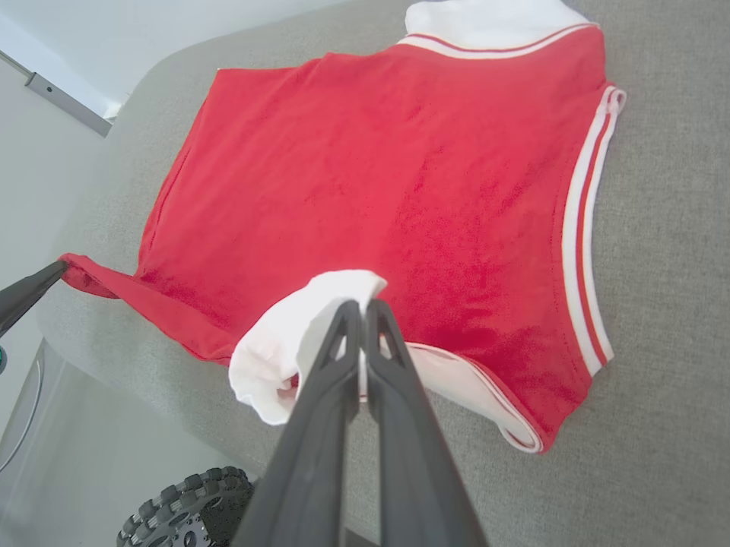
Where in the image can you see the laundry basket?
No laundry basket in this image.

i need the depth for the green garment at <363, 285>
Green garment not found.

